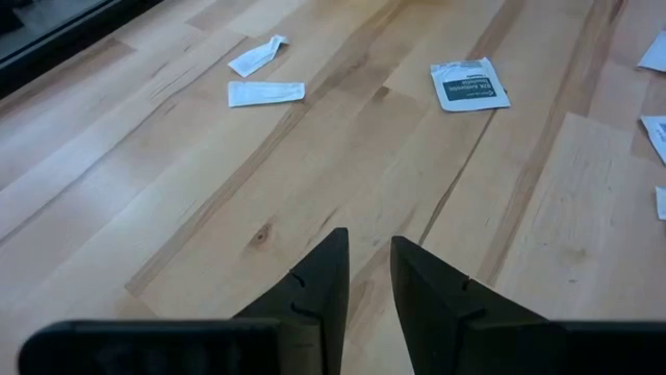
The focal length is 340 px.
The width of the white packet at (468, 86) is 5.0cm.
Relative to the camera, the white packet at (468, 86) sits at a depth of 26.0cm.
